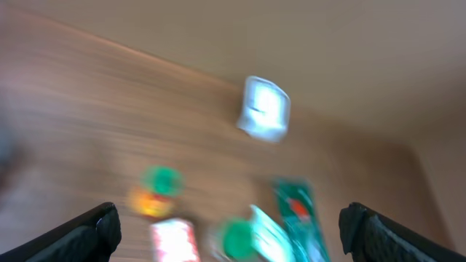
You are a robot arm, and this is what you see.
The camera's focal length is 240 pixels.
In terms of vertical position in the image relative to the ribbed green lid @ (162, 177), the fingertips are further down.
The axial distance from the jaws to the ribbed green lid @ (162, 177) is 12.7 in.
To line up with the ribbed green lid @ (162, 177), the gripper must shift left.
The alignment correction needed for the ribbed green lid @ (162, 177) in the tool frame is 5.8 in left and 8.9 in down.
